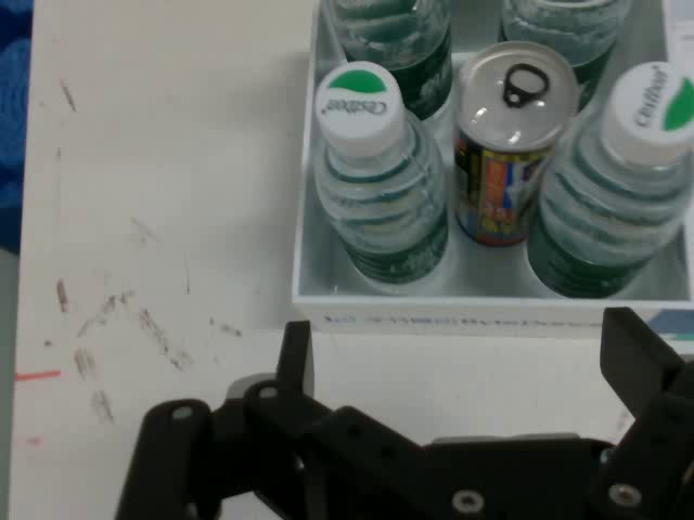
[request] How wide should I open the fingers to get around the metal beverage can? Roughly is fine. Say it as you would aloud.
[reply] four centimetres
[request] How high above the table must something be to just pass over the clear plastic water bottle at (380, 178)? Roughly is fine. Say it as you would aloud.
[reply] nineteen centimetres
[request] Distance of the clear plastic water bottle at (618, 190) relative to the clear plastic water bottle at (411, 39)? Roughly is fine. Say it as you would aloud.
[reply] thirteen centimetres
